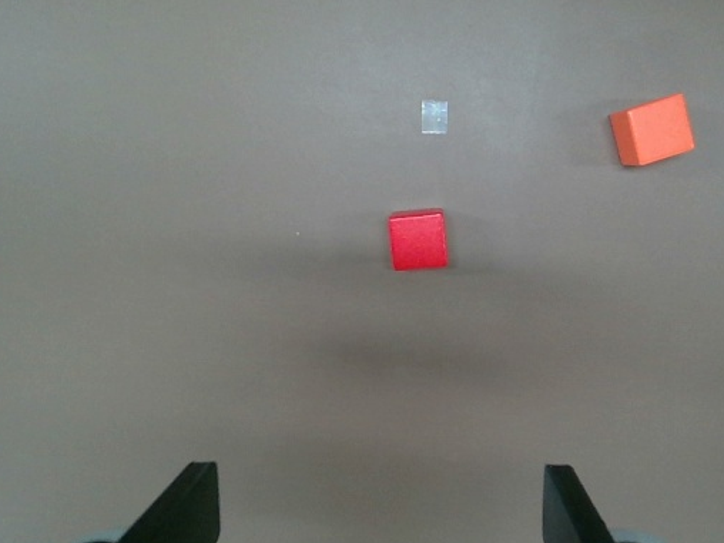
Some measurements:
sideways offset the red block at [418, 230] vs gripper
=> Right by 0.010 meters
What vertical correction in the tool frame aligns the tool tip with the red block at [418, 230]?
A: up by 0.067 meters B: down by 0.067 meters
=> A
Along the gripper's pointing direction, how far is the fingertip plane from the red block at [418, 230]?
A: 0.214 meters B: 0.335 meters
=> B
